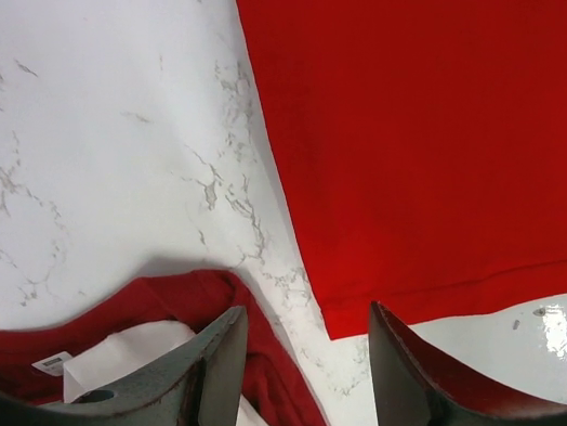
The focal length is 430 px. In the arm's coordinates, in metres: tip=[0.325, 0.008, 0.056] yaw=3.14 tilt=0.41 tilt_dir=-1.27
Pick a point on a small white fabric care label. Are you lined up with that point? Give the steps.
Small white fabric care label: pixel (50, 365)
Where the gripper would land: (319, 257)
Error right in the image ~ -0.142 m
Error up in the image ~ -0.066 m
Image right, in the arm's axes = (cos(yaw), sin(yaw)) = (cos(3.14), sin(3.14)) = (-1.000, 0.002)
Image up, in the arm's axes = (-sin(yaw), cos(yaw)) = (-0.002, -1.000)
Move = error right * image right + error up * image up = -0.142 * (-1.000, 0.002) + (-0.066) * (-0.002, -1.000) = (0.142, 0.066) m
Target = tip + move = (0.325, 0.008) + (0.142, 0.066) = (0.467, 0.074) m
Distance to move = sqrt(0.142**2 + 0.066**2) = 0.157 m
Lined up (within 0.02 m)? 0.157 >= 0.02, so no
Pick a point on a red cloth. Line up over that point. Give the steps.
Red cloth: pixel (192, 298)
Where the gripper would land: (319, 257)
Error right in the image ~ -0.056 m
Error up in the image ~ -0.017 m
Image right, in the arm's axes = (cos(yaw), sin(yaw)) = (cos(3.14), sin(3.14)) = (-1.000, 0.002)
Image up, in the arm's axes = (-sin(yaw), cos(yaw)) = (-0.002, -1.000)
Move = error right * image right + error up * image up = -0.056 * (-1.000, 0.002) + (-0.017) * (-0.002, -1.000) = (0.056, 0.017) m
Target = tip + move = (0.325, 0.008) + (0.056, 0.017) = (0.381, 0.025) m
Distance to move = sqrt(0.056**2 + 0.017**2) = 0.059 m
Lined up before the move (within 0.02 m)? 0.059 >= 0.02, so no
